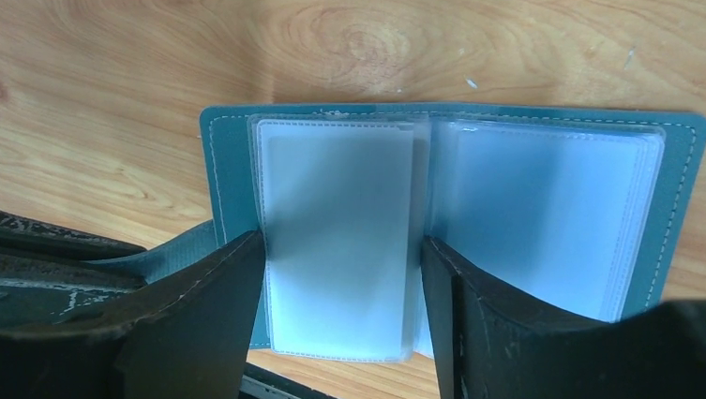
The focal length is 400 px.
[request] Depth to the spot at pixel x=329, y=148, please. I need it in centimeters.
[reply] I'd say 13.2 cm.
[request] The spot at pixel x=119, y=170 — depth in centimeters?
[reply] Roughly 19.9 cm from the viewpoint.
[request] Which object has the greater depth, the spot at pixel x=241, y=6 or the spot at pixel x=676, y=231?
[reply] It would be the spot at pixel x=241, y=6.
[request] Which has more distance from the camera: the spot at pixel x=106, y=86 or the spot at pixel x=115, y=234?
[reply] The spot at pixel x=115, y=234 is the farther one.
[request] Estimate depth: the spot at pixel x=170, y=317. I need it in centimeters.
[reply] 7.7 cm from the camera.
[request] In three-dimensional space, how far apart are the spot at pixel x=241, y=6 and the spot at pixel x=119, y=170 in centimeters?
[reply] About 10.6 cm.
